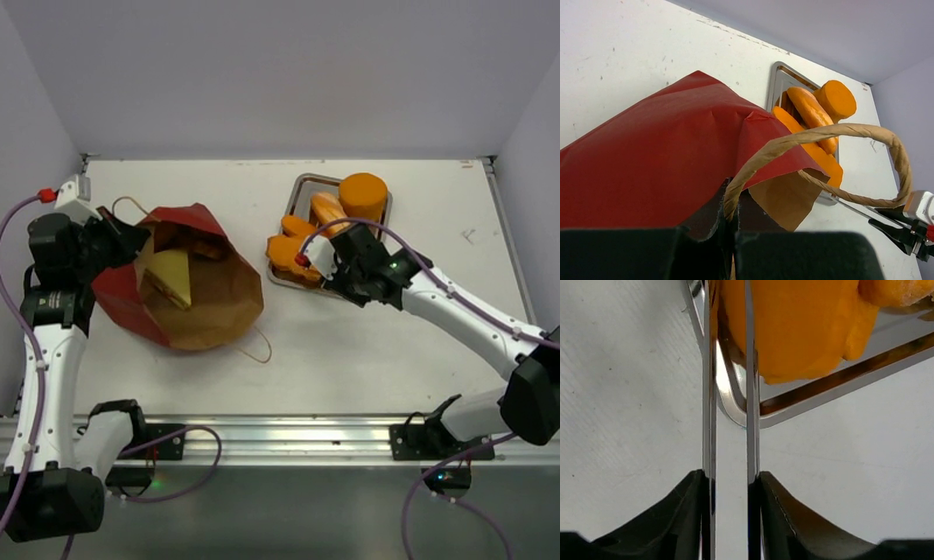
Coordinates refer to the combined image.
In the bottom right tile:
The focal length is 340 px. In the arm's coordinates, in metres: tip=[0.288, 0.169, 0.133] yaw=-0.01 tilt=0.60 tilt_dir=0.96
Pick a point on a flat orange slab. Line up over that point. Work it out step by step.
Flat orange slab: at (795, 294)
Going straight down, the gripper lands at: (671, 385)
Error right in the picture ≈ 0.068 m
Error up in the picture ≈ 0.066 m
Picture right, in the arm's axes = (cos(yaw), sin(yaw)) = (cos(-0.01), sin(-0.01)) = (1.000, -0.010)
Picture up, in the arm's axes = (-sin(yaw), cos(yaw)) = (0.010, 1.000)
Move = error right * picture right + error up * picture up = 0.068 * (1.000, -0.010) + 0.066 * (0.010, 1.000) = (0.069, 0.065) m
New position = tip + move = (0.288, 0.169) + (0.069, 0.065) = (0.357, 0.234) m
Length of the move = sqrt(0.069^2 + 0.065^2) = 0.095 m
Lined up before moving (within 0.02 m)? 0.095 >= 0.02, so no
